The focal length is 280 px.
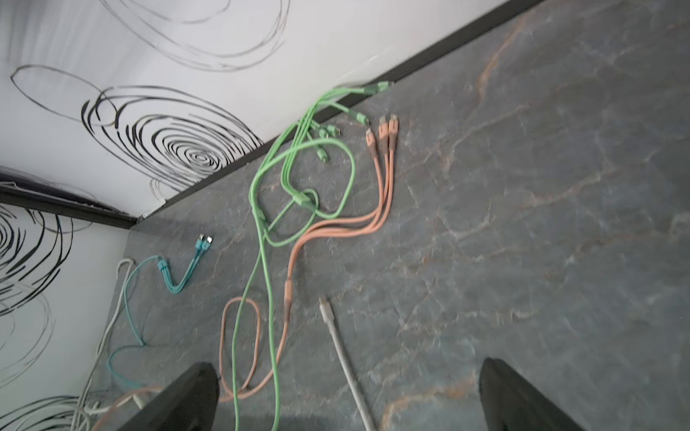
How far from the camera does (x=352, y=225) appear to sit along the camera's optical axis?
29.2cm

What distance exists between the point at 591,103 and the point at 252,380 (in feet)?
1.28

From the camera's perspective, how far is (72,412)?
65.7cm

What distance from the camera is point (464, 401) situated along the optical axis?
0.19 m

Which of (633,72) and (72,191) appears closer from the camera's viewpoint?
(633,72)

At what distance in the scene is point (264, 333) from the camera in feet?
1.08

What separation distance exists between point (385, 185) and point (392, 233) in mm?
45

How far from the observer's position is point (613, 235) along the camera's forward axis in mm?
167

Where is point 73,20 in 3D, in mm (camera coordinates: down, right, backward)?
(-199, -298, -312)

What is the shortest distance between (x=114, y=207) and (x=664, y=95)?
101.8cm

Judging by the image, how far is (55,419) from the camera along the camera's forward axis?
0.64 m

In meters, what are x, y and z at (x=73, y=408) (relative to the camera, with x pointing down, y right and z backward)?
(0.416, -0.626, -0.659)

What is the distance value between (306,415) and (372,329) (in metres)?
0.10

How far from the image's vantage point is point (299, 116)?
425 mm

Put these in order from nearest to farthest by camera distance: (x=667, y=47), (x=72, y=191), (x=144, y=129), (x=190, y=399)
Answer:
(x=190, y=399)
(x=667, y=47)
(x=144, y=129)
(x=72, y=191)

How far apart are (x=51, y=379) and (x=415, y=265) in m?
0.88

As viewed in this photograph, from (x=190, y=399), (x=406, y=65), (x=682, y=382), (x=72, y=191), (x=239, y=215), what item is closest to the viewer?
(x=190, y=399)

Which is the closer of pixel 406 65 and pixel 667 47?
pixel 667 47

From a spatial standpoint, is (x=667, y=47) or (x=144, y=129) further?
(x=144, y=129)

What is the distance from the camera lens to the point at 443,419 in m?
0.20

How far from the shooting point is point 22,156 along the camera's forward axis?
0.58 metres

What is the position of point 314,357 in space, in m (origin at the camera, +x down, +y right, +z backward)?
(0.130, -0.029, -0.278)

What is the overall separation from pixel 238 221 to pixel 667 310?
0.44 metres
